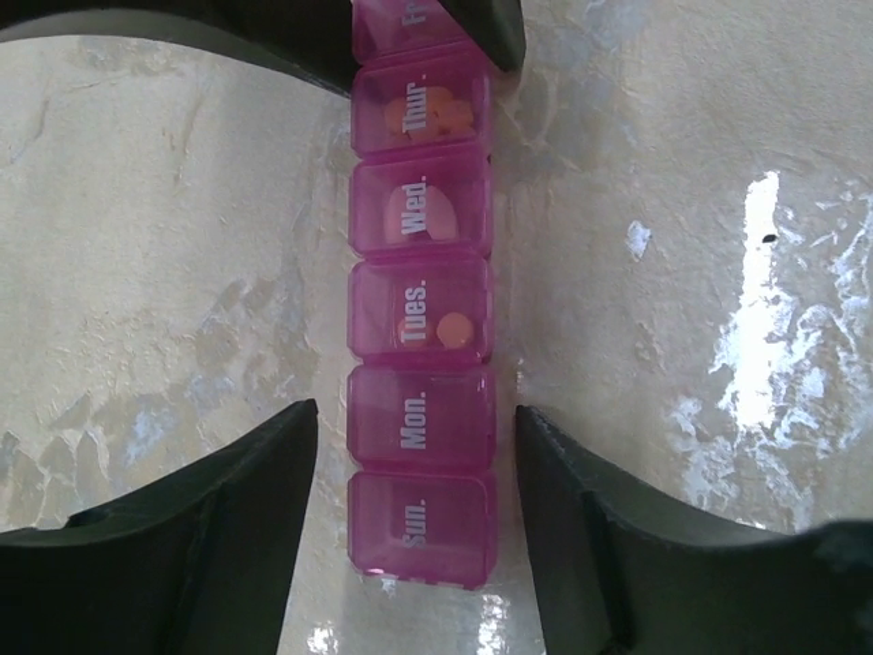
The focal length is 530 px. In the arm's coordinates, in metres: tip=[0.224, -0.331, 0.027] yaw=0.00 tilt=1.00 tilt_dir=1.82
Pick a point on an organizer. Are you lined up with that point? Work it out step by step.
Organizer: at (419, 399)
Where the gripper would land if it went straight down: (415, 419)
Gap right in the picture: about 0.003 m
Gap up in the picture: about 0.006 m
Picture right, in the arm's axes = (cos(yaw), sin(yaw)) = (cos(0.00), sin(0.00)) = (1.000, 0.000)
Picture up, in the arm's axes = (-sin(yaw), cos(yaw)) = (0.000, 1.000)
Move = gap right * picture right + gap up * picture up = 0.003 * (1.000, 0.000) + 0.006 * (0.000, 1.000) = (0.003, 0.006) m
Goal = tip + move = (0.224, -0.331) + (0.003, 0.006) = (0.227, -0.325) m
Distance to move = sqrt(0.003^2 + 0.006^2) = 0.007 m
Lined up (within 0.02 m)? 0.007 < 0.02, so yes
